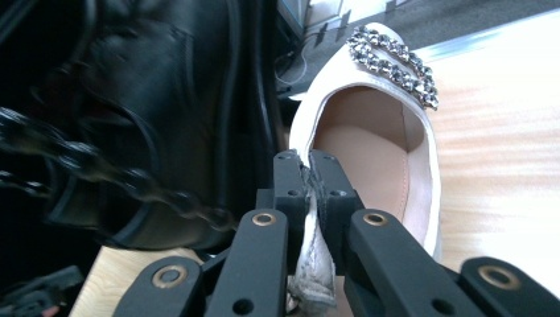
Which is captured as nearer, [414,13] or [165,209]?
[165,209]

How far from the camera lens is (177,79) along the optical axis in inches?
7.67

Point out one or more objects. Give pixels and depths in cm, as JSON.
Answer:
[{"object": "jewelled buckle", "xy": [395, 64], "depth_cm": 14.0}]

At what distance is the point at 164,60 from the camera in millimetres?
195

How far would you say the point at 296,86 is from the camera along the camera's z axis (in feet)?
5.098

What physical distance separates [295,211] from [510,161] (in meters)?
0.238

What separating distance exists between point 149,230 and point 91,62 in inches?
4.49

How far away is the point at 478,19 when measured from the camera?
106.8 centimetres

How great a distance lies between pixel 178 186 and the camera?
18.1 centimetres

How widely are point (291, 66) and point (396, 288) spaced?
1719 mm

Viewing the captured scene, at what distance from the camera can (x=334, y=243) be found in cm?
8.3

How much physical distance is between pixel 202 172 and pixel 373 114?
0.383ft

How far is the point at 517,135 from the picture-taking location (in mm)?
238

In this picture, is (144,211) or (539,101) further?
(539,101)

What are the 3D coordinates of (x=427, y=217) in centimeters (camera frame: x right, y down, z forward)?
(7.1, 2.8, 13.7)

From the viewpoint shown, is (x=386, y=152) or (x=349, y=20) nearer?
(x=386, y=152)

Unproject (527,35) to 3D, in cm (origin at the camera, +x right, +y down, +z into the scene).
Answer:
(23.6, -11.7, 27.1)

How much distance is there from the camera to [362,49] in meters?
0.138
